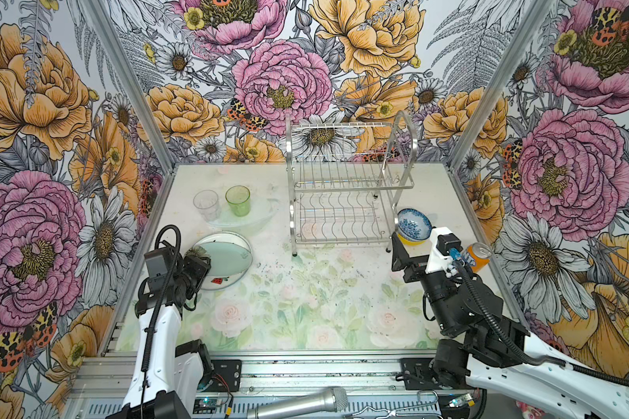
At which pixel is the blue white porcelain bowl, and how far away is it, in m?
(412, 224), 1.006 m
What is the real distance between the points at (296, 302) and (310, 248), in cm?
18.1
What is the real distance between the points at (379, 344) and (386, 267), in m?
0.236
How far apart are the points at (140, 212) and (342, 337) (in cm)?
79.4
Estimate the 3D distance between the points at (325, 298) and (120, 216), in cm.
68.8
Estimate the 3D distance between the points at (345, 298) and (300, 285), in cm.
14.1
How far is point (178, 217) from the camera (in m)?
1.077
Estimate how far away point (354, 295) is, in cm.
89.3
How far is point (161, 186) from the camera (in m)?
1.231
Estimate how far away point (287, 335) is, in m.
0.820
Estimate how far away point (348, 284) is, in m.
0.915
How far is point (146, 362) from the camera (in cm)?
46.4
